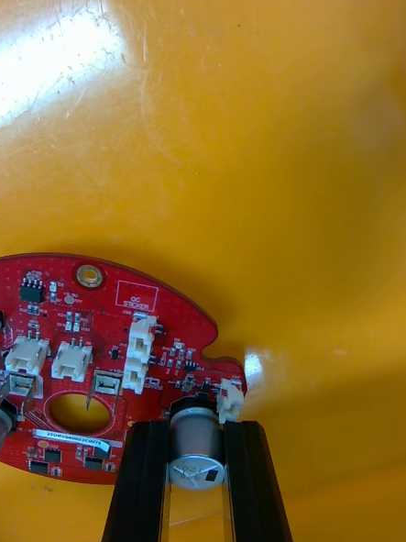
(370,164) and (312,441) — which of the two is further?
(312,441)

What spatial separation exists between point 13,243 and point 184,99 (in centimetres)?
5.9

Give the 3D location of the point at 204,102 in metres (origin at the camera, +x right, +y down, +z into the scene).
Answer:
(0.000, -0.041, 0.085)

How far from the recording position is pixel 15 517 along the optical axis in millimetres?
140

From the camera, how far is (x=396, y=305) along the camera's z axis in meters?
0.107

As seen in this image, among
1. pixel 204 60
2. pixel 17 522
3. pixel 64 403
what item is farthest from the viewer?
pixel 17 522

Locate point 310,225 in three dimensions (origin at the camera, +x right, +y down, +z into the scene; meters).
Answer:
(0.029, -0.012, 0.097)

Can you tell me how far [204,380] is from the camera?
0.103m

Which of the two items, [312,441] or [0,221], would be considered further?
[312,441]

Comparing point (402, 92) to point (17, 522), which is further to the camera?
point (17, 522)

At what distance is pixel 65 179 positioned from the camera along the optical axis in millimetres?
91

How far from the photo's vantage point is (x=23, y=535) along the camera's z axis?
14.4cm

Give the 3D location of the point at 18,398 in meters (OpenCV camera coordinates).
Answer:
(-0.054, 0.037, 0.104)

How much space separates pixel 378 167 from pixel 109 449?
11.5 centimetres

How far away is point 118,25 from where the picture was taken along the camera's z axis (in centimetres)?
7.9

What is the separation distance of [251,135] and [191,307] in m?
0.046

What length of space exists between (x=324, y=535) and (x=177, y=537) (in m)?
0.053

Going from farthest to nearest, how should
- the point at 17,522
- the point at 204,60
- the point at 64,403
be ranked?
the point at 17,522, the point at 64,403, the point at 204,60

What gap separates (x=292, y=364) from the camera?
114mm

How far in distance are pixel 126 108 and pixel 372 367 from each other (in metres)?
0.105

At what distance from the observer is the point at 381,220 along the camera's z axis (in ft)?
0.319

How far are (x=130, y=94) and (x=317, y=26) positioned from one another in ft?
0.150

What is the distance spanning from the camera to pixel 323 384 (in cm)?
11.7
